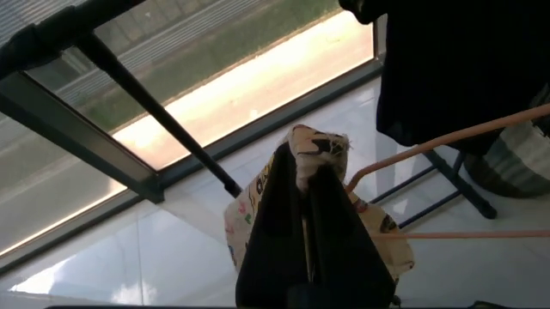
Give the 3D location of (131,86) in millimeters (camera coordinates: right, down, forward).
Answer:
(-185, -92, 367)

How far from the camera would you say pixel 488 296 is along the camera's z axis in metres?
0.954

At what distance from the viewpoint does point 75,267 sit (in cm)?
145.1

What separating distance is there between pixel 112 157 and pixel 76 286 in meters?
0.696

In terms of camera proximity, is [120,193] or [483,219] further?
[120,193]

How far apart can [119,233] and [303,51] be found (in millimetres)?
1331

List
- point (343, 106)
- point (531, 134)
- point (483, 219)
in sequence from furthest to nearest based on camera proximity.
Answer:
point (343, 106), point (483, 219), point (531, 134)

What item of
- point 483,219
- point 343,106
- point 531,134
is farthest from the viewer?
point 343,106

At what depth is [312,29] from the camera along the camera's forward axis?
1.272 m

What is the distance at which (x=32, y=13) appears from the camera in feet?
2.744

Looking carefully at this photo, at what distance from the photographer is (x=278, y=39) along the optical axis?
1247 millimetres

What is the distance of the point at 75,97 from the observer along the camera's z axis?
3.579 ft

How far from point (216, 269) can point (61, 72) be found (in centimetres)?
97.5

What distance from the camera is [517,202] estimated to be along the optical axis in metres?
1.067

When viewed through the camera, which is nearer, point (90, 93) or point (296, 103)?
point (90, 93)

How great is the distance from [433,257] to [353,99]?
0.829 m

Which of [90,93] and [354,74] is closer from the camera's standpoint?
[90,93]

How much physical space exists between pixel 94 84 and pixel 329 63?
3.510 feet

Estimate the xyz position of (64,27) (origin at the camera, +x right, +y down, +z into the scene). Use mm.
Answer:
(-216, -135, 290)

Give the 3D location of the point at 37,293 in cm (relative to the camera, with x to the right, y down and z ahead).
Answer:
(-120.5, 70.4, 143.6)

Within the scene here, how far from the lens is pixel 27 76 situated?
38.84 inches

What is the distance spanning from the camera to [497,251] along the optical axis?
1008 millimetres

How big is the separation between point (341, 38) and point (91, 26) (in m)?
1.270
